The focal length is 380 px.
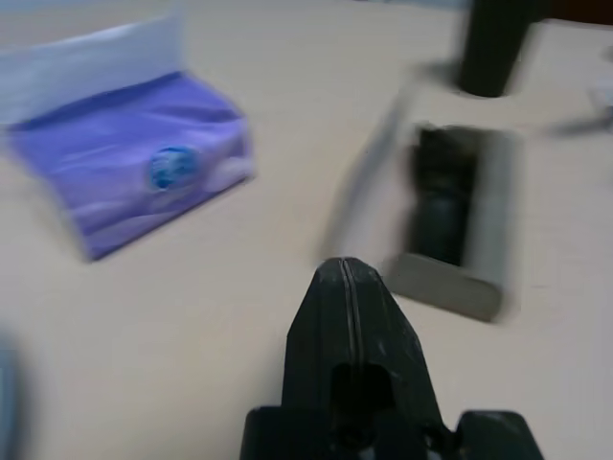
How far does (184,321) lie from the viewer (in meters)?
0.176

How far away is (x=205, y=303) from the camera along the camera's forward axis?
18.4cm

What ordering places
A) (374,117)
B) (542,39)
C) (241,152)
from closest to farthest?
1. (241,152)
2. (374,117)
3. (542,39)

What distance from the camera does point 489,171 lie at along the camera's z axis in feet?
0.733

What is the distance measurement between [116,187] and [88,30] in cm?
58.9

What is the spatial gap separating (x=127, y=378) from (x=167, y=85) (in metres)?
0.169

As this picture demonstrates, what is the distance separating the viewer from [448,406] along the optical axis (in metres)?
0.144

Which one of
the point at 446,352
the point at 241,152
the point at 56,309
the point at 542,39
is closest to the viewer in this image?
the point at 446,352

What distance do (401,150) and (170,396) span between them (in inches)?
9.18

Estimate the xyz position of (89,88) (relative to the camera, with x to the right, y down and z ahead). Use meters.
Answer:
(-0.116, -0.077, 0.199)

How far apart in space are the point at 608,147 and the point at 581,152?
28mm

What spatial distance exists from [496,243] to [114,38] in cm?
21.4

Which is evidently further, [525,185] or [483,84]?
[483,84]

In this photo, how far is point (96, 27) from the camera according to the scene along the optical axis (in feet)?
2.061

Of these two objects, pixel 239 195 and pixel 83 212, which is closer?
pixel 83 212

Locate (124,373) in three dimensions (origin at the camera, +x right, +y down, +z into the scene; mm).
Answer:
(-77, 59, 157)

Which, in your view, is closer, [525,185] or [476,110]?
[525,185]

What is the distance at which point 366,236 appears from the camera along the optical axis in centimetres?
21.8

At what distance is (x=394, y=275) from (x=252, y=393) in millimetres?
83

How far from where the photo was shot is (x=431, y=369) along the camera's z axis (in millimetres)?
156

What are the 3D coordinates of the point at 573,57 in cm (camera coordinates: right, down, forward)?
(33.2, -21.8, 46.7)

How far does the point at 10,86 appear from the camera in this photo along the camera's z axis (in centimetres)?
17.4

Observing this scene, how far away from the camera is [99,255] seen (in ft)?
0.679
